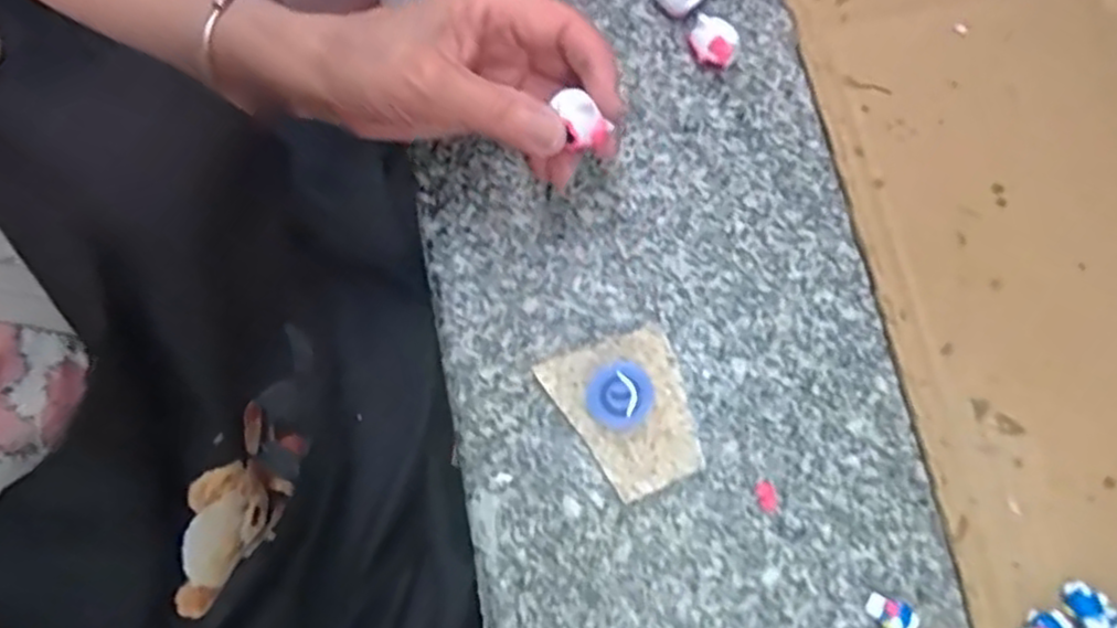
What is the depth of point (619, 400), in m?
0.348
